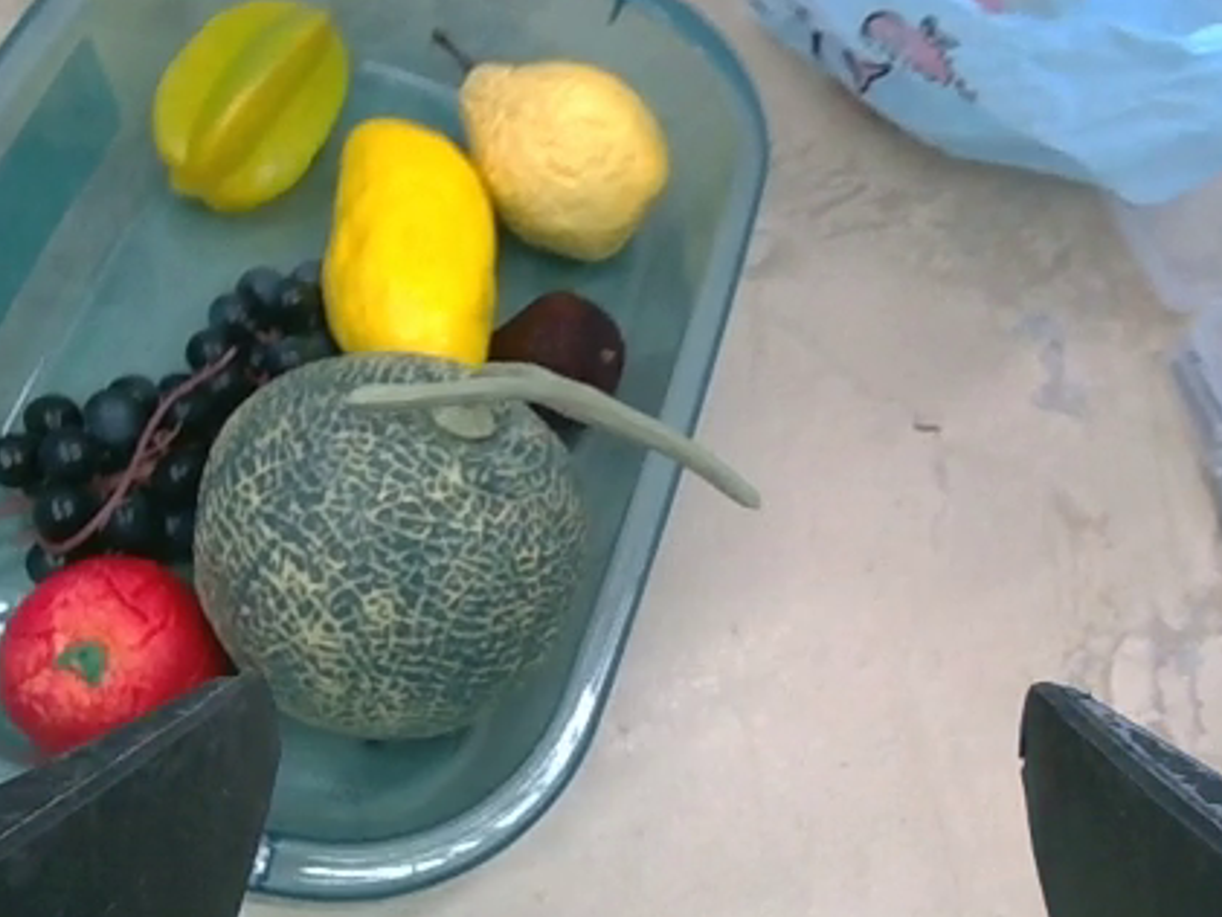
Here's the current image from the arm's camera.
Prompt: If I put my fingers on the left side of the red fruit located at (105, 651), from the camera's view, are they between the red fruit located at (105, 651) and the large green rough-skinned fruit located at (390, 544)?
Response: no

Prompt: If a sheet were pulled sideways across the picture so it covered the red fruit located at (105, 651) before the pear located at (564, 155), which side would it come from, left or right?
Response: left

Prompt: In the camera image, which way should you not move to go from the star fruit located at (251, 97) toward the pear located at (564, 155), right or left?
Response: left

